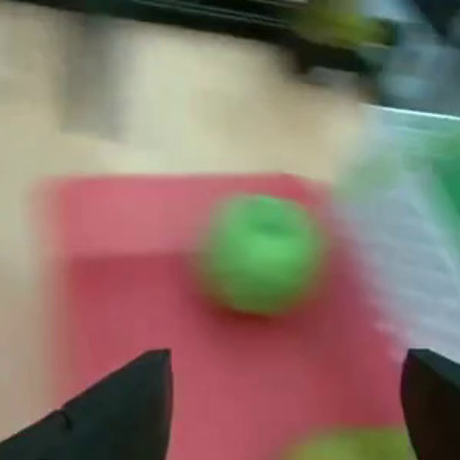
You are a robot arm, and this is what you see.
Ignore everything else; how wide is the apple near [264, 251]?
About 0.075m, judging by the image.
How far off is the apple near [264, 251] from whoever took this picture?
Roughly 0.300m from the viewpoint.
